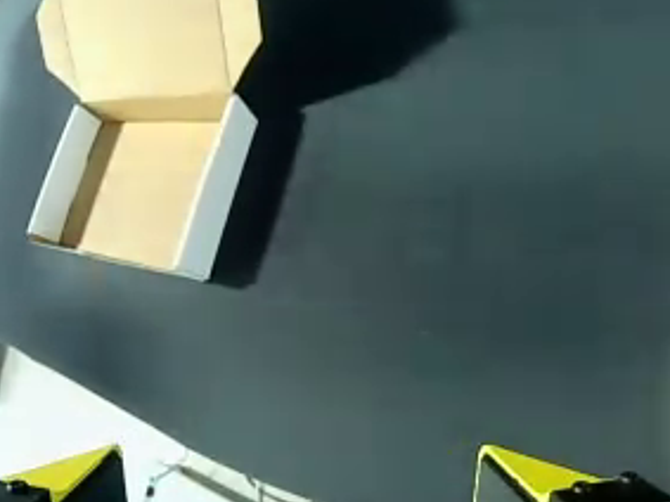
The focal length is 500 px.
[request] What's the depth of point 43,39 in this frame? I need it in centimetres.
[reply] ~40.7 cm
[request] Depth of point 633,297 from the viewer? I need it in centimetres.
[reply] ~28.4 cm
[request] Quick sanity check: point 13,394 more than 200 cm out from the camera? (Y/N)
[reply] N
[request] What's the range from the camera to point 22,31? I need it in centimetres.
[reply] ~62.7 cm
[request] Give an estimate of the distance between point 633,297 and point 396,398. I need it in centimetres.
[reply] ~17.2 cm
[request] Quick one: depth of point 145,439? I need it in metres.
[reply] ~1.207 m
